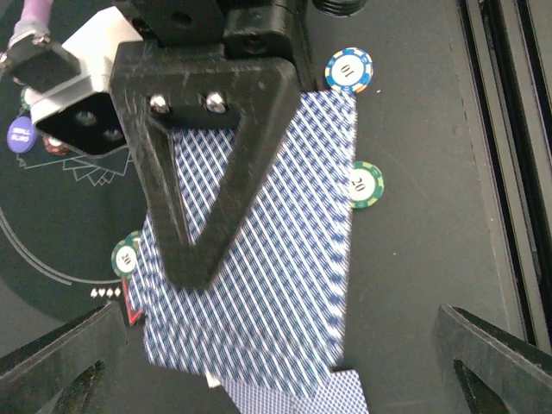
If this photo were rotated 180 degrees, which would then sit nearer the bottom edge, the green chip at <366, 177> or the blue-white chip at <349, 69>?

The blue-white chip.

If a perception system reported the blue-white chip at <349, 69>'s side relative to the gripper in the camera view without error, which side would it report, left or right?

Right.

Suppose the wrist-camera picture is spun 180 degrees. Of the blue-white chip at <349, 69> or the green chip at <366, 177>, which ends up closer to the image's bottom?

The blue-white chip.

